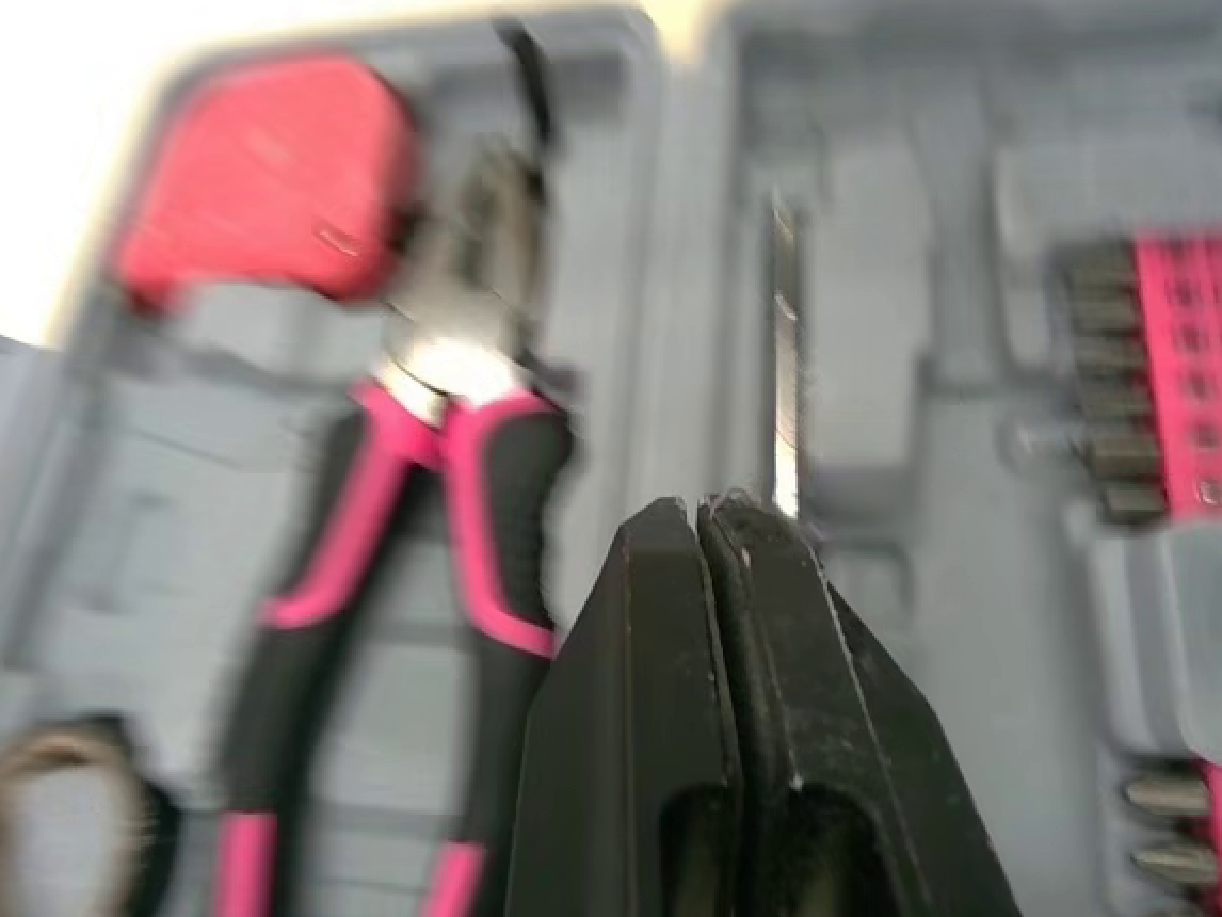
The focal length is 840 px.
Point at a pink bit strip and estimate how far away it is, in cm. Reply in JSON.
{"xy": [397, 440], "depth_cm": 14.2}
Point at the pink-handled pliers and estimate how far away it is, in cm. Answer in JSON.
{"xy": [451, 406], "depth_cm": 14.4}
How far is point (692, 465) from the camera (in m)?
0.126
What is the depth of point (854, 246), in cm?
13.7
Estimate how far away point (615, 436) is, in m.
0.134
